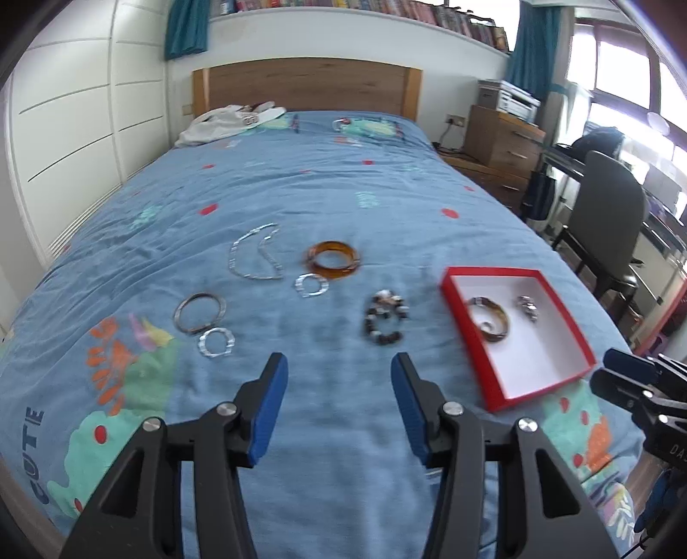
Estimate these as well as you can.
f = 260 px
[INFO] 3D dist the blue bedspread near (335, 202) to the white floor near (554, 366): 51 centimeters
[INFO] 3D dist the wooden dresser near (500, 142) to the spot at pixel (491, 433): 194 centimeters
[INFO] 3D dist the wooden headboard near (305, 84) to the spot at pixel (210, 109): 68 centimeters
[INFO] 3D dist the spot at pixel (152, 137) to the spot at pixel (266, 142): 106 centimeters
